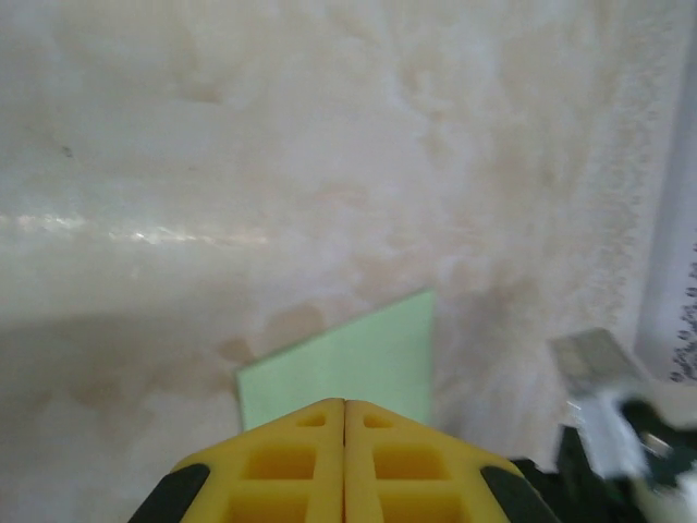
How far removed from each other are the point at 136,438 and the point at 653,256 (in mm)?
657

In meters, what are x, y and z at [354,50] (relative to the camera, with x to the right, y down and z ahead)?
(0.004, -0.070, 0.139)

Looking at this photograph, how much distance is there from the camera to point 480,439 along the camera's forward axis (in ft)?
0.844

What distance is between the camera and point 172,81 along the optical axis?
0.101 m

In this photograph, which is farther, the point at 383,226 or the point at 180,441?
the point at 383,226

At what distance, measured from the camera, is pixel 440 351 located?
20.7cm

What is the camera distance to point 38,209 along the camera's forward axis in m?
0.086

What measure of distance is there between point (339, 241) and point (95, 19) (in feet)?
0.292

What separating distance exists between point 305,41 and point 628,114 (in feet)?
1.224

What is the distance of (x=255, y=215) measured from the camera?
4.83 inches

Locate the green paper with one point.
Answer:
[349,365]

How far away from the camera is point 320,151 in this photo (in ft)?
0.445

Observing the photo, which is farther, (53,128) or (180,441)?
(180,441)

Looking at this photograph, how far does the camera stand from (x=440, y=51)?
0.560 ft

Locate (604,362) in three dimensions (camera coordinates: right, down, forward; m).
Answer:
(0.094, 0.035, 0.152)

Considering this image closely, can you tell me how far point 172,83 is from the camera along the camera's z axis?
0.331ft

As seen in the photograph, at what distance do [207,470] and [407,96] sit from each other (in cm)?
14.3

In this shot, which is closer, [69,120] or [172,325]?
[69,120]
